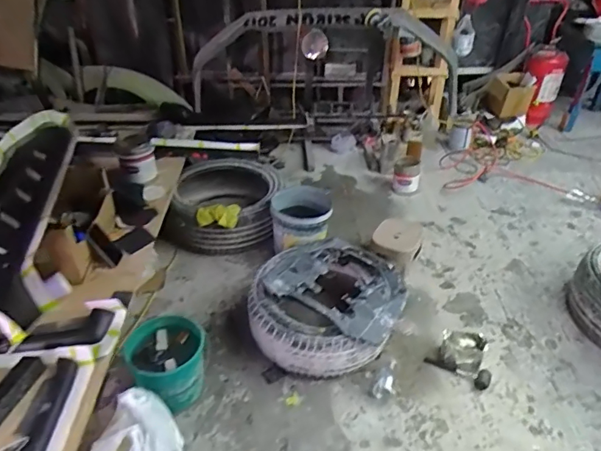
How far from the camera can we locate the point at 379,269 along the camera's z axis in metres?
1.982

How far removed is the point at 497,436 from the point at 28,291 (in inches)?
62.87

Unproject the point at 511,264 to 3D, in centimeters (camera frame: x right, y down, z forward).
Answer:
(108.1, 19.8, 234.8)

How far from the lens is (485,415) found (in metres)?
1.679

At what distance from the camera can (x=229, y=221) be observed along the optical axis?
2.317 meters

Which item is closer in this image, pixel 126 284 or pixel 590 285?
pixel 126 284

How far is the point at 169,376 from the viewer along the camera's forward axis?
1579 millimetres

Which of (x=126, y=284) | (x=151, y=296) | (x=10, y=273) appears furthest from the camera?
(x=151, y=296)

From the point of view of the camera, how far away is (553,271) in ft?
7.446

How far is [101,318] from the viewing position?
147.7 cm

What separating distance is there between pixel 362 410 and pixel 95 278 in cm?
109.3

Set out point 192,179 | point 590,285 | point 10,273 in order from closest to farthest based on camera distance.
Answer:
point 10,273
point 590,285
point 192,179

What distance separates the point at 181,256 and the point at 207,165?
23.52 inches

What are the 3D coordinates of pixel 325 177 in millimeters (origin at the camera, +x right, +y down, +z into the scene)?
(161, -309, 2954)

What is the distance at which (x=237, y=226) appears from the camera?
2.344 metres

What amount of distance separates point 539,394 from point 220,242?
158.3cm

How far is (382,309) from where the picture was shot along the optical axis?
181.1 centimetres

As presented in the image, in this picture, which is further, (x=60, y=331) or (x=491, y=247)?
(x=491, y=247)

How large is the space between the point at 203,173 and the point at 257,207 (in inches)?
25.12

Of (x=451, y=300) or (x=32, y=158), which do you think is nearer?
(x=32, y=158)

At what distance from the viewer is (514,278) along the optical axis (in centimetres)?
226.1

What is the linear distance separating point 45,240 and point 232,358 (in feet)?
2.773

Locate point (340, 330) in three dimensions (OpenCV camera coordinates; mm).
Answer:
(147, 389, 1694)
